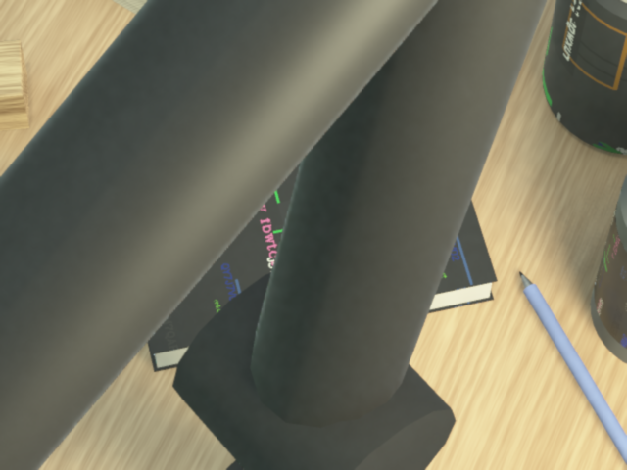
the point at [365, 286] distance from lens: 70.6 cm.
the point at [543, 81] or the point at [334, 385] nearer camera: The point at [334, 385].
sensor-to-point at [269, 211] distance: 104.1 cm.
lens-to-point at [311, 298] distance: 72.4 cm.
